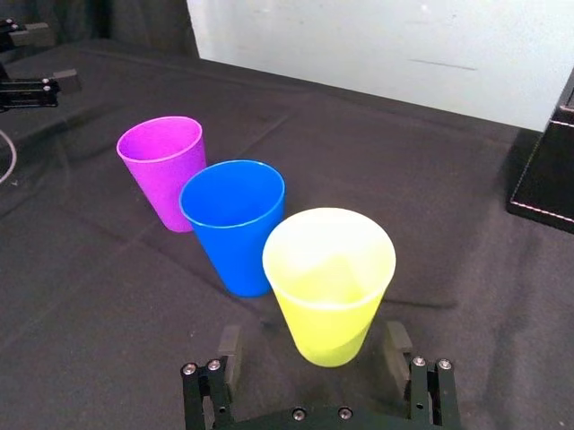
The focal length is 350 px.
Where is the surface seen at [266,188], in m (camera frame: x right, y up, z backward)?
(-0.016, 0.021, -0.237)

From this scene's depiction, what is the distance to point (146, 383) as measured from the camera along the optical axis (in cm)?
21.5

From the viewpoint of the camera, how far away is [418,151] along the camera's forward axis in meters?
0.370

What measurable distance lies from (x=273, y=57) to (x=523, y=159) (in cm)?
67.8

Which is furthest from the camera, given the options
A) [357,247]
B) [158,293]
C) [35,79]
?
[35,79]

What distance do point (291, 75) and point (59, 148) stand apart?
0.586 m

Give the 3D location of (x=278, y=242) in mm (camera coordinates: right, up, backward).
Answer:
(-6, -11, -186)

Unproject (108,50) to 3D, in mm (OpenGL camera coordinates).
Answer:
(-354, 333, -683)

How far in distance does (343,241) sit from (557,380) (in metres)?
0.146

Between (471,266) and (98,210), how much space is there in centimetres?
32.9

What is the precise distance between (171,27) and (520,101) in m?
0.729

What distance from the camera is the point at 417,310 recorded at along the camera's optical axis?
0.782 ft

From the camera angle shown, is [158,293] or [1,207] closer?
[158,293]

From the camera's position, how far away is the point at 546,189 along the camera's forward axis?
0.268 metres

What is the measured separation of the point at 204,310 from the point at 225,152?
202 mm

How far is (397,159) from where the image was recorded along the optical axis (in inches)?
14.32

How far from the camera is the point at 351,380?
0.684 ft

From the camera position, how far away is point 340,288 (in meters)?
0.225

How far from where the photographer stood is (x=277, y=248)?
185 mm

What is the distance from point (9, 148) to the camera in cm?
43.0

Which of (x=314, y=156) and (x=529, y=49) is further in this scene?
(x=529, y=49)

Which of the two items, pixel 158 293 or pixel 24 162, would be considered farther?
pixel 24 162

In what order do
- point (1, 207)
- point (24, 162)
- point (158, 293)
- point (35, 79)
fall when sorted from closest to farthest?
point (158, 293), point (35, 79), point (1, 207), point (24, 162)
